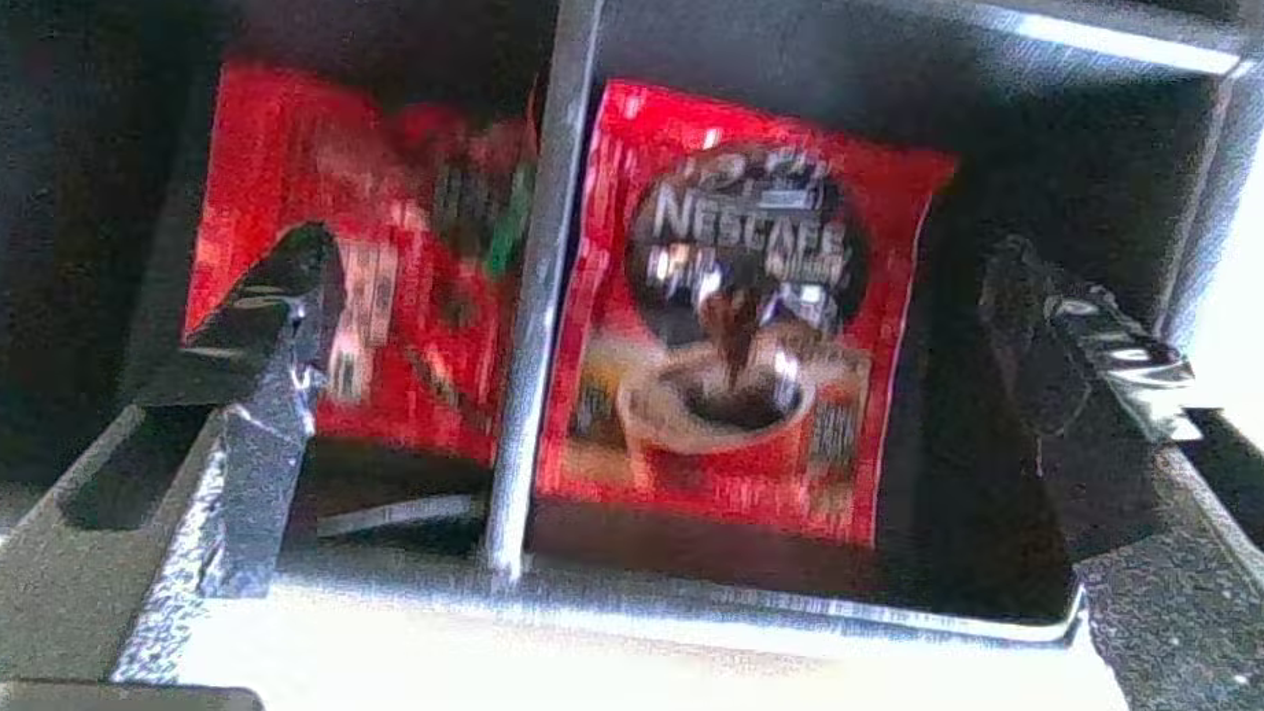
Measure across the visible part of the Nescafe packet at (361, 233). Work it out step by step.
Physical span ≈ 6.0 cm
Edge pixels: (332, 435), (380, 107)
Apparent span = √((380 - 332)² + (435 - 107)²) = 331 px
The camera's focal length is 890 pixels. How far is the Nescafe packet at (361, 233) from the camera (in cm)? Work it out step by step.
Distance from the camera = focal length · physical span / apparent span = 890 · 6.0 / 331 = 16.1 cm
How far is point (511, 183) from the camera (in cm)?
15.7
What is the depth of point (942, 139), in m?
0.14
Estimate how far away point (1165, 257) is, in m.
0.11
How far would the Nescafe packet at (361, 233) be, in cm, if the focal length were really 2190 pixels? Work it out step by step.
Distance from the camera = focal length · physical span / apparent span = 2190 · 6.0 / 331 = 39.7 cm
